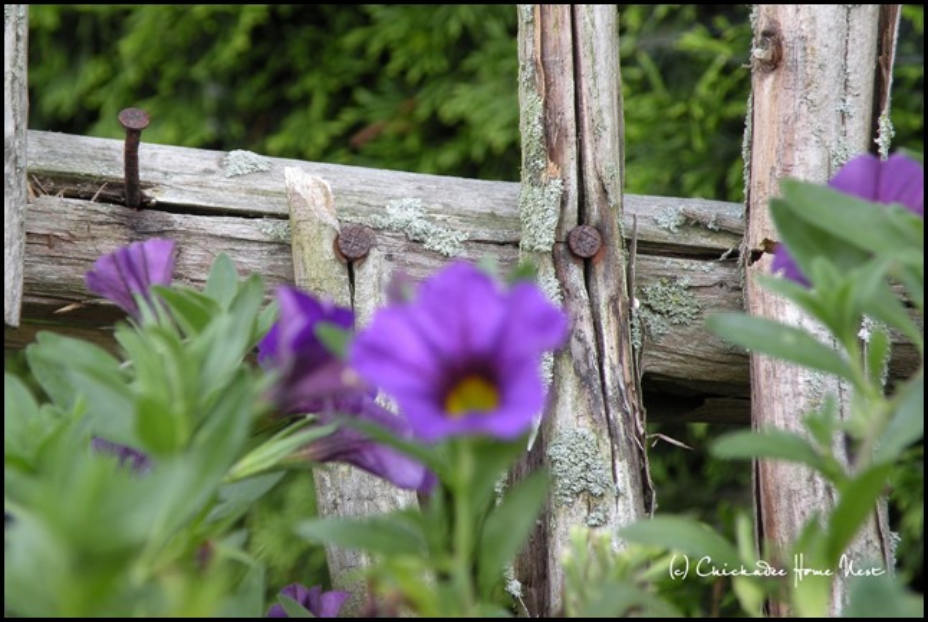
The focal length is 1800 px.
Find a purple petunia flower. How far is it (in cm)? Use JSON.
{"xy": [463, 354], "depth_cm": 32.2}
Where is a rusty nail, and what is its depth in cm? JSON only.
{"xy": [131, 151], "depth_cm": 52.7}
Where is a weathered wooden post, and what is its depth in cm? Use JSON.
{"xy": [581, 280], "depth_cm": 53.2}
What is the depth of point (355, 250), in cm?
53.7
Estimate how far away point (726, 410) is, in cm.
60.5
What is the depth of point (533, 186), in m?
0.54
